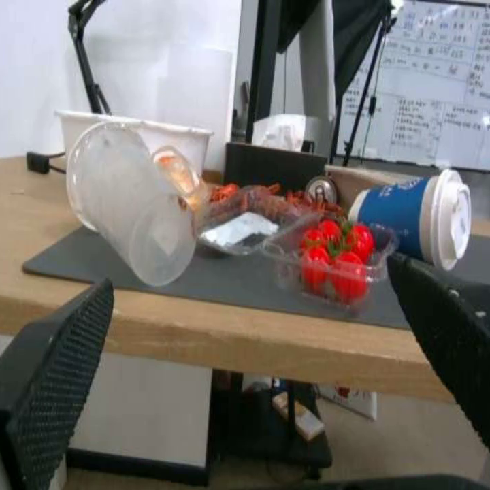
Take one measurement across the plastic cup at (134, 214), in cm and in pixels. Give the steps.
Actual size ≈ 14.4 cm
Edge pixels: (80, 136), (178, 276)
Size in pixels = √((178 - 80)² + (276 - 136)²) = 171 px
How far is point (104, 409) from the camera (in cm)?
98.6
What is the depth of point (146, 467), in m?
1.02
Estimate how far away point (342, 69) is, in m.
1.26
